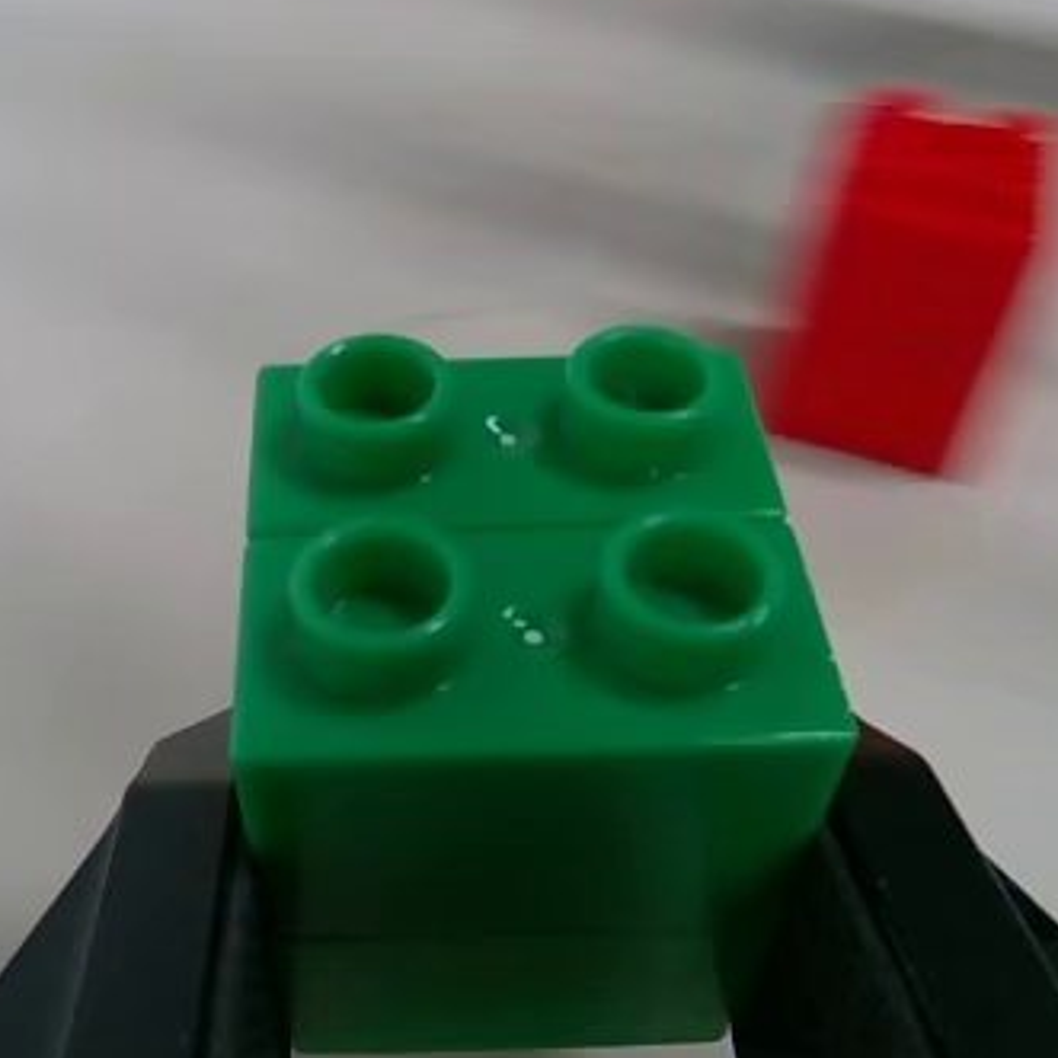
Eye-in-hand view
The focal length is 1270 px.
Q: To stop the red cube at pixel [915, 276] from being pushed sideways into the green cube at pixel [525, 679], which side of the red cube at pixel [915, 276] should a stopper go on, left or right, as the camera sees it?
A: left
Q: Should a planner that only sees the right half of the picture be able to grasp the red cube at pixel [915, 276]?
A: yes
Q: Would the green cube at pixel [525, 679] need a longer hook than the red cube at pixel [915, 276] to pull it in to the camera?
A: no
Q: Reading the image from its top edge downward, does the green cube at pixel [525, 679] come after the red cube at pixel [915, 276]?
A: yes
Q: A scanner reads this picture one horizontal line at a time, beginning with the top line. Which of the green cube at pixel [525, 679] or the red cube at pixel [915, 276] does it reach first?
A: the red cube
